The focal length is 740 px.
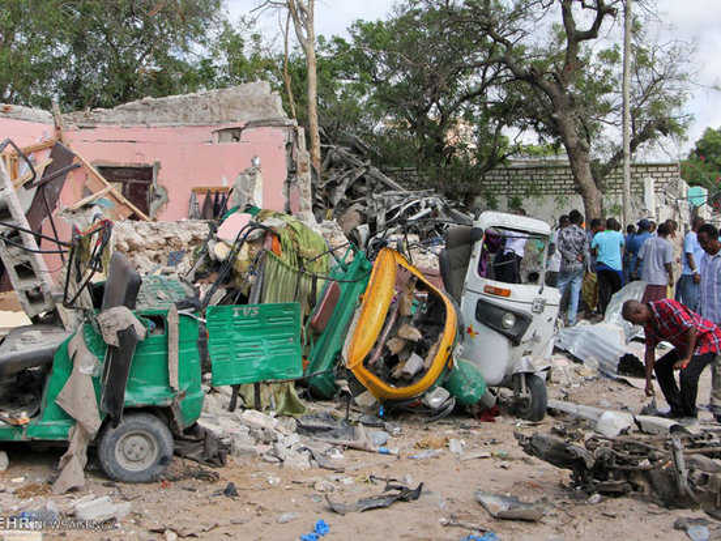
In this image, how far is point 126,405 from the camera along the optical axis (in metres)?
5.00

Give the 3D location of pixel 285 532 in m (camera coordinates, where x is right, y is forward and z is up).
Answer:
(-0.44, 4.39, -1.55)

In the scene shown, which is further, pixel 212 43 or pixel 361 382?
pixel 212 43

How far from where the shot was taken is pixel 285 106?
2319 centimetres

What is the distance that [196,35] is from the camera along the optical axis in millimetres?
21996

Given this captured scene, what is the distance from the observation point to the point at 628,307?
621 centimetres

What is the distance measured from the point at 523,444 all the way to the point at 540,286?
2.85 meters

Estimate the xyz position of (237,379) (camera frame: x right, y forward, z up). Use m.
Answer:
(-1.05, 6.32, -0.93)

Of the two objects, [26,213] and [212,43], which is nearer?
[26,213]

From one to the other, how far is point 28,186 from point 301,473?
599 cm

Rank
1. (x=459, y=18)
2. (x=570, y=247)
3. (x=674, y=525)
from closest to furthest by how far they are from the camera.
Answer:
(x=674, y=525)
(x=570, y=247)
(x=459, y=18)

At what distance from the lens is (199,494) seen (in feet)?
16.1

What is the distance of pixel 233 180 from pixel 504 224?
8.25 metres

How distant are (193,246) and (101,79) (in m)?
11.0

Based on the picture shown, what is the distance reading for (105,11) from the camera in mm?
20409

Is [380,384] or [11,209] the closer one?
[11,209]

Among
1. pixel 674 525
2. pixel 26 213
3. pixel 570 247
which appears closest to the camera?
pixel 674 525

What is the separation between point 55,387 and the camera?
488 cm

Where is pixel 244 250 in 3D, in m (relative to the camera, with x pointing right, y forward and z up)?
(-1.32, 8.45, 0.23)

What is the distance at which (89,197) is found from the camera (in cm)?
1257

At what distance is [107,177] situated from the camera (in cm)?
1484

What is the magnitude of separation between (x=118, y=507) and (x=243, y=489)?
0.92 m

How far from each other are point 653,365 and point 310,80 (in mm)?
13297
